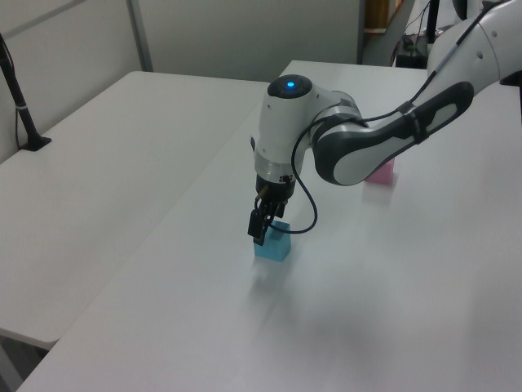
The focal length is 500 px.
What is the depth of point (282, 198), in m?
0.92
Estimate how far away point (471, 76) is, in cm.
74.5
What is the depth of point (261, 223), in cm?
92.4
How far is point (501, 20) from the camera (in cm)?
74.1
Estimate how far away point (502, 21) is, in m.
0.74
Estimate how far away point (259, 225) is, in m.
0.93
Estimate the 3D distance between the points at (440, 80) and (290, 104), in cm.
22.6
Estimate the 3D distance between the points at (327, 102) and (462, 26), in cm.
23.2
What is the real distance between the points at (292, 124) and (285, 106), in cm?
3.4
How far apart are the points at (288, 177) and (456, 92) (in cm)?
30.3
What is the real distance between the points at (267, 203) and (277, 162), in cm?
10.9
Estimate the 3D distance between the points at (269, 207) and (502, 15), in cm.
49.1
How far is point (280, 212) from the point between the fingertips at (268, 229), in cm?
4.5
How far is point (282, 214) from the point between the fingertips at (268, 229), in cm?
4.6
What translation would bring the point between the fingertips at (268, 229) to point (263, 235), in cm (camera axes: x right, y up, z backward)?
-1.2, -0.9, 5.8
